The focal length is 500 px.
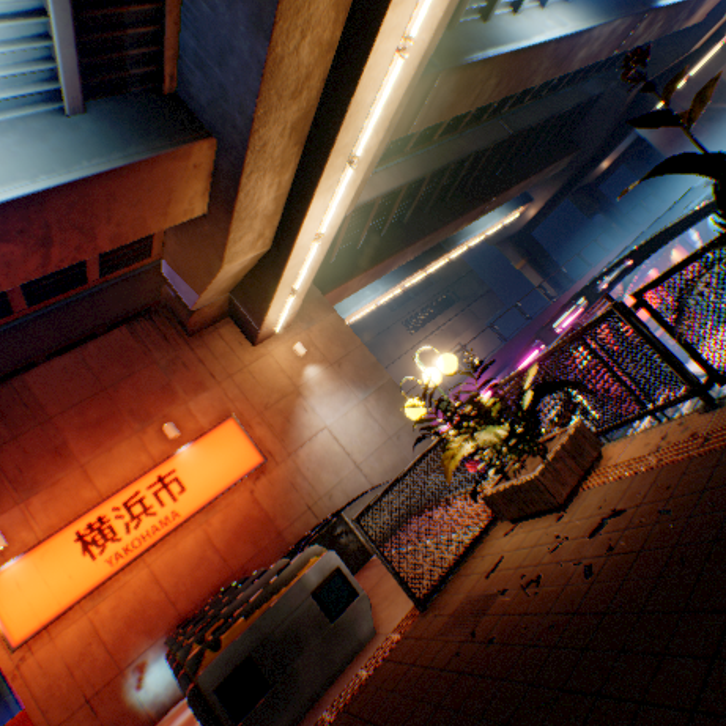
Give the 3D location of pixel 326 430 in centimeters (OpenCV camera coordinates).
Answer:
(-114, 203, 1560)

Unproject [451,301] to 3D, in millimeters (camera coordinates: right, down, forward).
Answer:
(9546, -6864, 55108)

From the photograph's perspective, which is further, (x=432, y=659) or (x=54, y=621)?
(x=54, y=621)

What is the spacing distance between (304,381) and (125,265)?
6.23 meters

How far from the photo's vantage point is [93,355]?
14.0 m

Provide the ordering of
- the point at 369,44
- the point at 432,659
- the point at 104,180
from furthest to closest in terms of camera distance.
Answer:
1. the point at 104,180
2. the point at 369,44
3. the point at 432,659

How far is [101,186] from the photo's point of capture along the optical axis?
7.95m

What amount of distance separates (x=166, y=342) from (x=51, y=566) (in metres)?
6.31

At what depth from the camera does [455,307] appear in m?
53.9

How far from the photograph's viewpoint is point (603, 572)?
3823 millimetres

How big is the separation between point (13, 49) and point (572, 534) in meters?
9.31

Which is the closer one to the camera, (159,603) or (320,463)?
(159,603)

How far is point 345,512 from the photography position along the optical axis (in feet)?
33.6

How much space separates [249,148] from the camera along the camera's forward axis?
835 centimetres

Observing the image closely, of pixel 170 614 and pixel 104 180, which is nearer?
pixel 104 180

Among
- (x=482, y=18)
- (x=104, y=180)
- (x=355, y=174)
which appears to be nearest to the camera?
(x=104, y=180)

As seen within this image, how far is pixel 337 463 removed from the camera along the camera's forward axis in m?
15.3

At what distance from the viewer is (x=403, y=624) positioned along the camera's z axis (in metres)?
5.73

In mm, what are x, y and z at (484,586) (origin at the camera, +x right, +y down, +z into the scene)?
(1168, 2157, 5108)

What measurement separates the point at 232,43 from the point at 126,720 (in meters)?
13.4

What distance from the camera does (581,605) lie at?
367 cm

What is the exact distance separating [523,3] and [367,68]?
11029 mm

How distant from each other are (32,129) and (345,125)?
505cm
